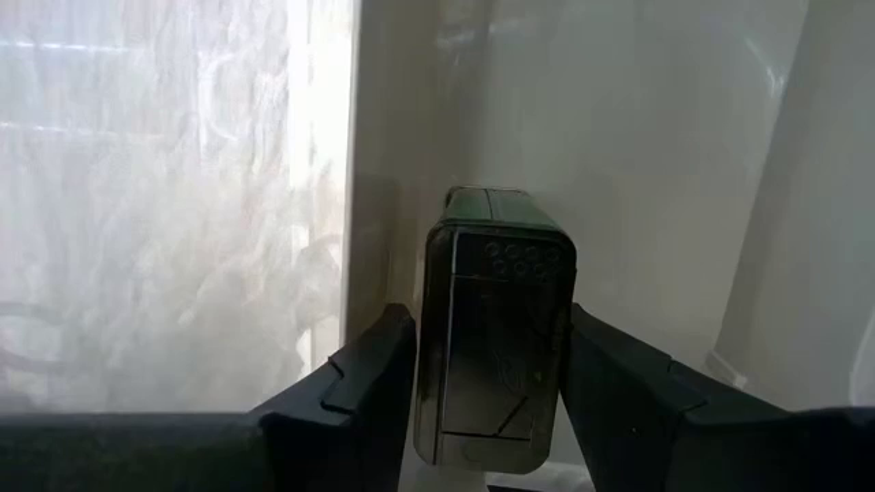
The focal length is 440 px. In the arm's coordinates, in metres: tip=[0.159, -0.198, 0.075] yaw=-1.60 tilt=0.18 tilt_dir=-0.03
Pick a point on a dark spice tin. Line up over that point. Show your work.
Dark spice tin: pixel (492, 343)
Going straight down, the gripper lands at: (482, 327)
Offset right in the picture ≈ 0.000 m
Offset up in the picture ≈ 0.004 m
Picture right, in the arm's axes = (cos(yaw), sin(yaw)) = (cos(-1.60), sin(-1.60)) = (-0.029, -1.000)
Picture up, in the arm's axes = (-sin(yaw), cos(yaw)) = (1.000, -0.029)
Move = offset right × picture right + offset up × picture up = 0.000 × (-0.029, -1.000) + 0.004 × (1.000, -0.029) = (0.004, 0.000) m
New position = tip + move = (0.159, -0.198) + (0.004, 0.000) = (0.163, -0.198) m
Length of the move = √(0.004² + 0.000²) = 0.004 m
Lined up already (within 0.02 m)? 0.004 < 0.02, so yes
